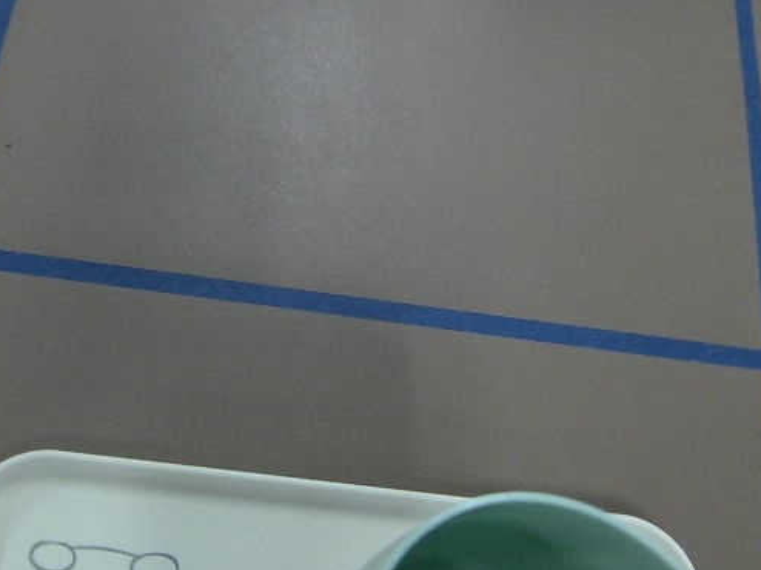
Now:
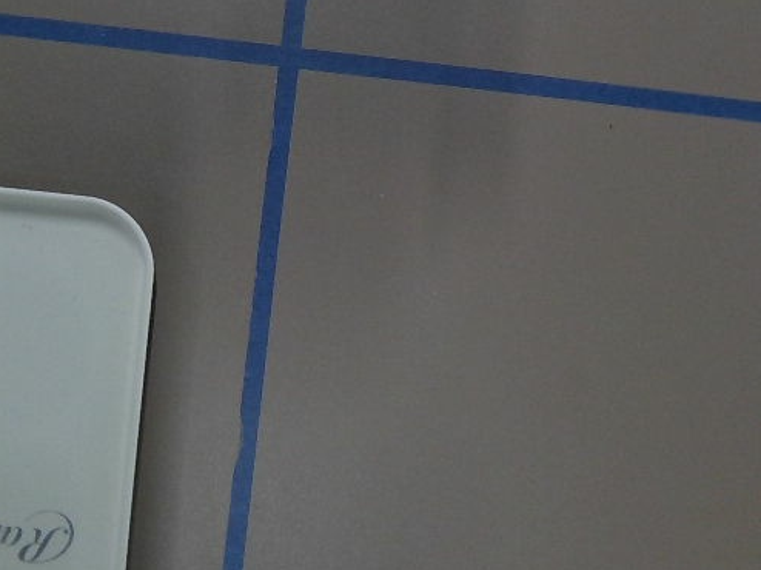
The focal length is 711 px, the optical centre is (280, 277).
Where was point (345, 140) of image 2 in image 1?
out of view
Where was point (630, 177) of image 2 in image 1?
out of view
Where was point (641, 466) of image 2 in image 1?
out of view
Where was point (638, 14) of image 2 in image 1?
out of view
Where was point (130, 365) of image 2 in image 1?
out of view
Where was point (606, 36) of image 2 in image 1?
out of view
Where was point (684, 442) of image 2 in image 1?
out of view
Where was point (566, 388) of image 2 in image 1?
out of view
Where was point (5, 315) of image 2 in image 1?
out of view
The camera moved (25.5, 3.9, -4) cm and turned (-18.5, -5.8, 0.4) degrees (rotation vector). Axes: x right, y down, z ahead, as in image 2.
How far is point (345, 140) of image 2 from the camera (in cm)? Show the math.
Match in image 1: out of view, so can't triangulate
Estimated depth ≈ 35.8 cm
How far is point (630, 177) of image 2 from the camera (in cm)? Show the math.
Match in image 1: out of view, so can't triangulate
Estimated depth ≈ 35.7 cm
